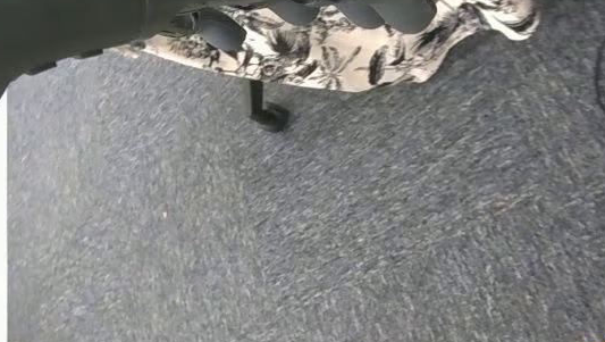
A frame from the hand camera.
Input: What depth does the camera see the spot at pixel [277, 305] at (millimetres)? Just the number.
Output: 848
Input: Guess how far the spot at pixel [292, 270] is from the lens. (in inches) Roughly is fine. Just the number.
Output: 33
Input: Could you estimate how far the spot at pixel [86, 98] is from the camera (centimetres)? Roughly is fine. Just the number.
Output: 147
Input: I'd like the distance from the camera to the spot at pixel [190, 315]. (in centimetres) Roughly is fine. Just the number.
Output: 102
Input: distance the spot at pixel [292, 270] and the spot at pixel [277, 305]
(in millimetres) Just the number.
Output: 68
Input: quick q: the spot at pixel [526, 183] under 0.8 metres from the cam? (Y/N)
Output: Y.
